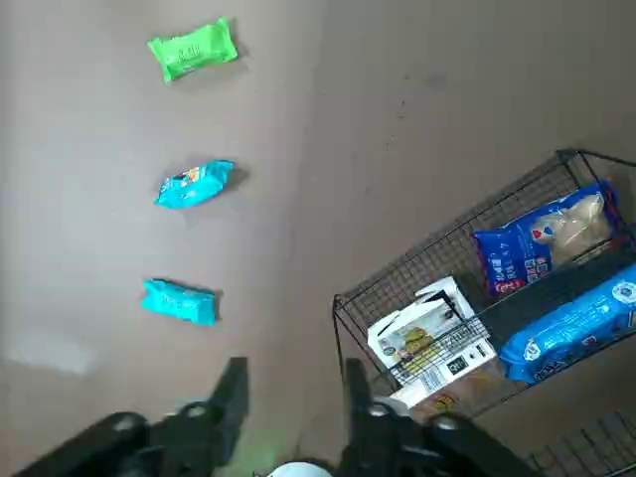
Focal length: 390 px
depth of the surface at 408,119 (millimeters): 559
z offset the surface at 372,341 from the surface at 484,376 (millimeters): 149
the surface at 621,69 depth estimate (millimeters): 514
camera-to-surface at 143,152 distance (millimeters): 616
